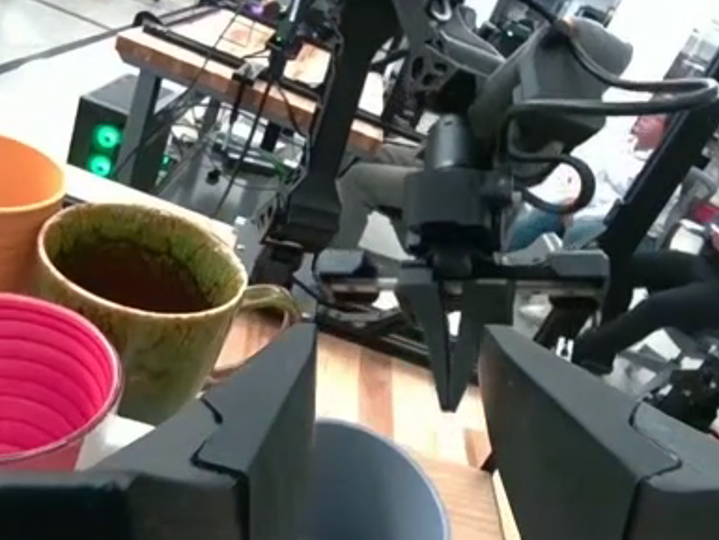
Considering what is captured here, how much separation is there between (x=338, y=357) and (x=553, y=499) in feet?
2.244

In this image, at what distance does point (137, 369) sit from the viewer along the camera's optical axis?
11.02 inches

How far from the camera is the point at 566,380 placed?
81 millimetres

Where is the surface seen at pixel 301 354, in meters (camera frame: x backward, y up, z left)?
(-0.091, -0.012, 0.009)

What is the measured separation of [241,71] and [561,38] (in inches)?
59.04

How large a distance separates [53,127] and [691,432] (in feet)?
11.345

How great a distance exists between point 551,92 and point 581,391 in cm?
33.8

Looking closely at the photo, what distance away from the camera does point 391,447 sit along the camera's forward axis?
0.935 ft

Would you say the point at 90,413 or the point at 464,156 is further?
the point at 464,156

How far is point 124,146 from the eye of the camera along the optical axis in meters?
2.003

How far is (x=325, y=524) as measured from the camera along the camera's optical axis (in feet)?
0.974

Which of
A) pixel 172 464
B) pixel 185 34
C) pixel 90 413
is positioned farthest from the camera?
pixel 185 34

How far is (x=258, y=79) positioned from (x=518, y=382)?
179.4 centimetres

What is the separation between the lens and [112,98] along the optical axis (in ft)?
7.109

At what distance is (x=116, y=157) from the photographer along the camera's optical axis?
7.094ft

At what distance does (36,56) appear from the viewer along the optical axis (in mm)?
3729

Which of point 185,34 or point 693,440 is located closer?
point 693,440

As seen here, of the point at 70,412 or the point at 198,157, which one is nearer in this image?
the point at 70,412

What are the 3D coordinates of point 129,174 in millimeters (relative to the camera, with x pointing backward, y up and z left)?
(-2082, 332, 800)

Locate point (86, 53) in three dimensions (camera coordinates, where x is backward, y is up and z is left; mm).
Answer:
(-4148, 1520, 1913)

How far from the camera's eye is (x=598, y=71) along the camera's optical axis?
1.240 ft

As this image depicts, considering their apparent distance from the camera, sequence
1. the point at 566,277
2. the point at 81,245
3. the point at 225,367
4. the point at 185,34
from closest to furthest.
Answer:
the point at 81,245
the point at 566,277
the point at 225,367
the point at 185,34
